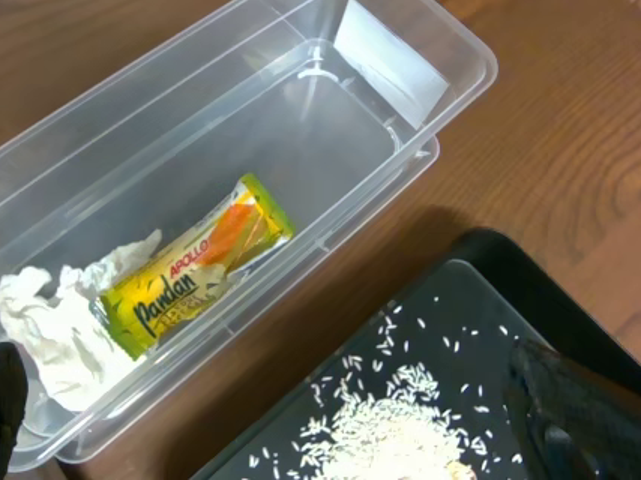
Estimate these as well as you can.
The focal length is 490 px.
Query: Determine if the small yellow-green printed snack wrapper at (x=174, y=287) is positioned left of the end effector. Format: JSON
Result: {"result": true}
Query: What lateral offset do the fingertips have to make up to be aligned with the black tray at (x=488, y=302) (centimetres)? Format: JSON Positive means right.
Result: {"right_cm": 15.4}
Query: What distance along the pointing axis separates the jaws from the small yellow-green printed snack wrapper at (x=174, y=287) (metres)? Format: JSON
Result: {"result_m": 0.180}
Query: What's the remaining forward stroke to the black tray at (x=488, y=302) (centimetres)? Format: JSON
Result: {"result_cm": 19.7}
